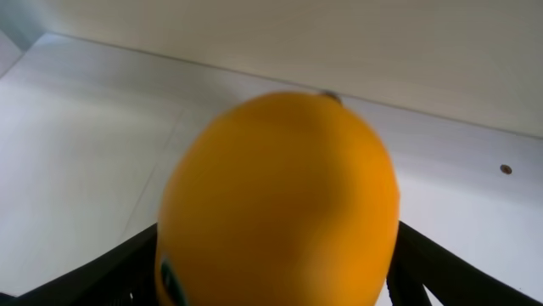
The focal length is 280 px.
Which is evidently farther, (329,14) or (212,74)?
(212,74)

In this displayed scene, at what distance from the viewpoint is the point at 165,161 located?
19.8 cm

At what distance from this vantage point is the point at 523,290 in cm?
16.6

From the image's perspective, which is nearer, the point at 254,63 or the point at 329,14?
the point at 329,14

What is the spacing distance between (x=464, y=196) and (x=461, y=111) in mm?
71

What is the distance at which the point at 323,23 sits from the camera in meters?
0.186

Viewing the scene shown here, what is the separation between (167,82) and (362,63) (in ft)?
0.524

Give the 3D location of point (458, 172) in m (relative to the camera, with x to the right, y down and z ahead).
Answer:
(0.143, 0.014, 0.203)

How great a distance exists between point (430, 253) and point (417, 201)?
132mm

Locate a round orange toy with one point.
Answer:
[280, 204]

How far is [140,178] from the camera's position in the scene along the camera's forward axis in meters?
0.191

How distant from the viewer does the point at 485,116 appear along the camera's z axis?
0.217 meters

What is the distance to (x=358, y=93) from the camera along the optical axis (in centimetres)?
23.1

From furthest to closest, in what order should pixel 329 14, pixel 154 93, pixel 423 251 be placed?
pixel 154 93
pixel 329 14
pixel 423 251

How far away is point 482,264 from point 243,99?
0.202 meters

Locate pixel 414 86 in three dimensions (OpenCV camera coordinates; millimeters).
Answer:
(114, -52, 211)

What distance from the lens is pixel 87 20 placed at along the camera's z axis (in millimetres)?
239

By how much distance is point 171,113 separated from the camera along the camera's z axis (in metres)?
0.219
